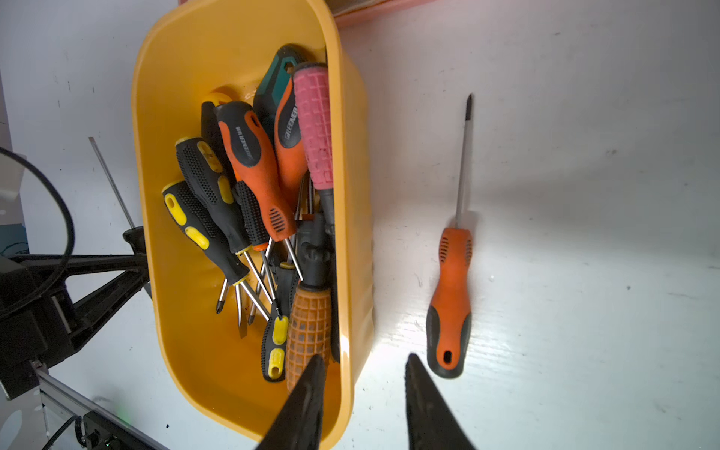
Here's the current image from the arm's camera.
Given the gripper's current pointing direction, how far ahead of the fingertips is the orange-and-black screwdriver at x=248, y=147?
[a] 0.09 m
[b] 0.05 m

[a]

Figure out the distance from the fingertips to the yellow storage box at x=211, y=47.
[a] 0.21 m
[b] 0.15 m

[a]

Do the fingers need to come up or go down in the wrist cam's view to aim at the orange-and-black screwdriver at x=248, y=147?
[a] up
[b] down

[a]

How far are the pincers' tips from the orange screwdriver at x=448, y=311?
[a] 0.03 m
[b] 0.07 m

[b]

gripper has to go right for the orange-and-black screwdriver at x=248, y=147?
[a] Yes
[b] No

[b]

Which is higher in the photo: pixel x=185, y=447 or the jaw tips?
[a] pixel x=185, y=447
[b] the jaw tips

[b]

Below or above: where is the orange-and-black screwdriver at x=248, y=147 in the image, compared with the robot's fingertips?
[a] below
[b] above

[b]

